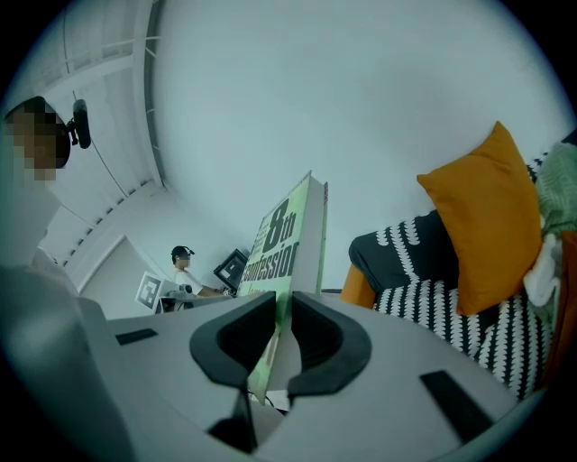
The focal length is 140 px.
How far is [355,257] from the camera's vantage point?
0.667 m

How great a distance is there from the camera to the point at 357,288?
24.36 inches

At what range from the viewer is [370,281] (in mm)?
614

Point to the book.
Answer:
(288, 237)

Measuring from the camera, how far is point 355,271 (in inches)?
26.56

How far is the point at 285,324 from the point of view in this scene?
10.0 centimetres
